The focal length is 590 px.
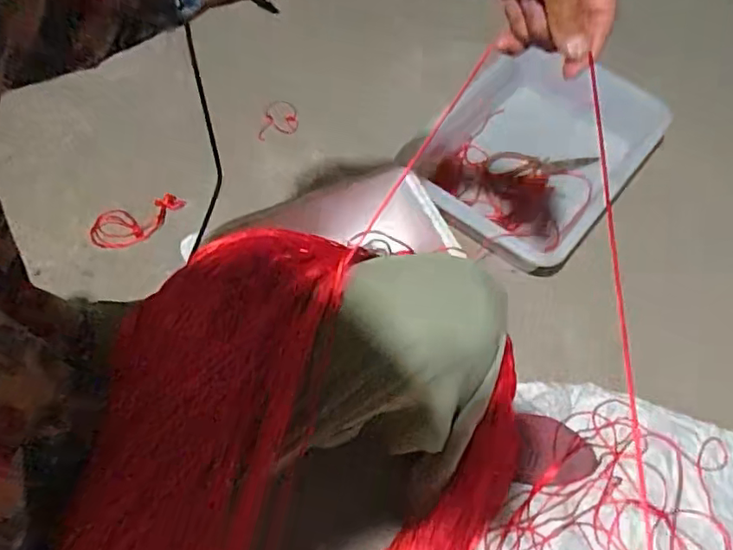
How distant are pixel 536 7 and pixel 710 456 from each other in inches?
26.82

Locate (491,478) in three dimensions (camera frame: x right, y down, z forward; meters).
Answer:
(0.132, 0.214, 0.619)

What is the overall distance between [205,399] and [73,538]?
11.0 cm

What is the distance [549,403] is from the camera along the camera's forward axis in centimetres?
79.8

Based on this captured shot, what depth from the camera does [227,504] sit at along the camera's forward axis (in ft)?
1.240

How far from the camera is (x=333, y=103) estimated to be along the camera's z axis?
112.7 centimetres

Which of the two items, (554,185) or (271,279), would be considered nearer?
(271,279)

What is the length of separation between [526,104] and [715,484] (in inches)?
25.80

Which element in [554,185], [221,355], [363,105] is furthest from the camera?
[363,105]

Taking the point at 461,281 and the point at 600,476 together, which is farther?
the point at 600,476

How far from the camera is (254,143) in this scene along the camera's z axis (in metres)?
1.086

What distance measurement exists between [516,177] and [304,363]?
0.733 m

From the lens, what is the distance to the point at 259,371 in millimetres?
378

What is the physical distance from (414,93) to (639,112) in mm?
395

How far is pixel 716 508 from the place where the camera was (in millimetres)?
769

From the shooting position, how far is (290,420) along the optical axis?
383 mm

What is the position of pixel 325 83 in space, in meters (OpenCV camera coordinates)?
(-0.076, -0.359, 1.102)

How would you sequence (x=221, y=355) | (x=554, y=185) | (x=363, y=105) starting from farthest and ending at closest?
(x=363, y=105), (x=554, y=185), (x=221, y=355)

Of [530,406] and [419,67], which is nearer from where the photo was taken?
[530,406]

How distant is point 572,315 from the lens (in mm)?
924

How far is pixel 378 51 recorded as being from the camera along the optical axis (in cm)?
102.7

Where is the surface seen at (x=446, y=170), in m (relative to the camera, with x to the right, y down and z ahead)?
(0.140, -0.183, 1.032)

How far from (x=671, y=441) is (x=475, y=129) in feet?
1.975
